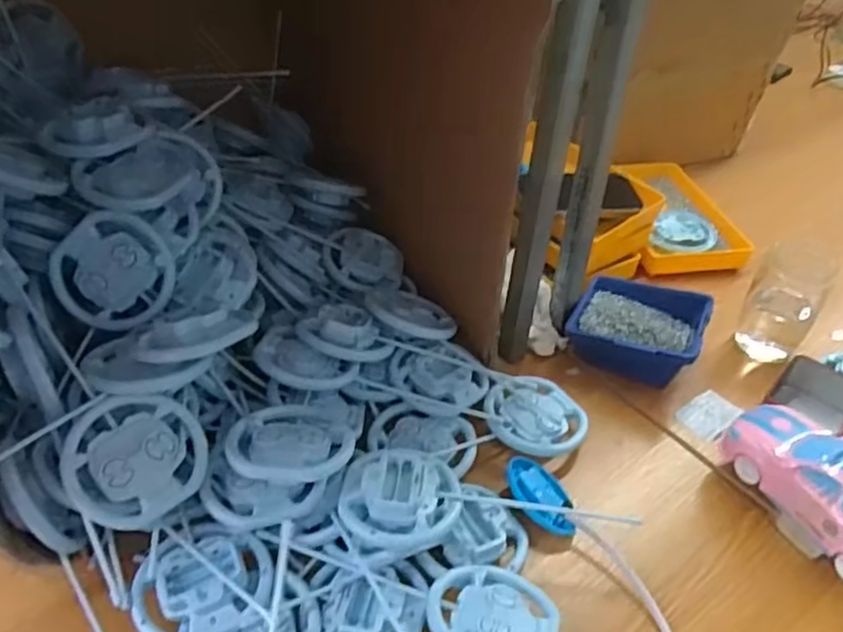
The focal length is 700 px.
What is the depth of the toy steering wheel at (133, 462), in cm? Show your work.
Edges: (59, 460), (208, 460)
Actual size ≈ 11.9 cm
Apparent size = 208 − 59 = 149 px
Distance = focal length × actual size ÷ apparent size = 700 × 11.9 ÷ 149 = 55.9 cm
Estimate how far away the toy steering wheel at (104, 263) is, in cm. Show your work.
Edges: (48, 270), (175, 270)
Actual size ≈ 11.5 cm
Apparent size = 175 − 48 = 127 px
Distance = focal length × actual size ÷ apparent size = 700 × 11.5 ÷ 127 = 63.4 cm
